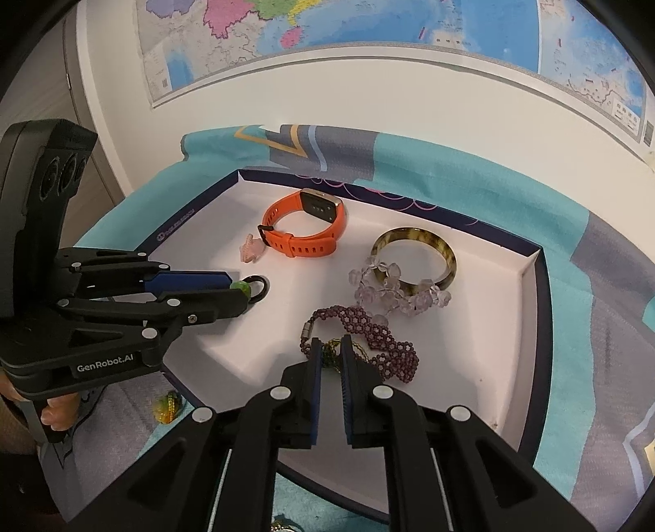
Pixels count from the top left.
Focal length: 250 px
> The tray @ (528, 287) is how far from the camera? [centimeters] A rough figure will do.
14 centimetres
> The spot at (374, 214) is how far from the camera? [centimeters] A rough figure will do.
20 centimetres
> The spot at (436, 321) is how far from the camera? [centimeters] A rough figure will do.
14 centimetres
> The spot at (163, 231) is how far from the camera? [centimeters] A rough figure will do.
19 centimetres
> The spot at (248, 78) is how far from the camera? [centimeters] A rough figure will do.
27 centimetres
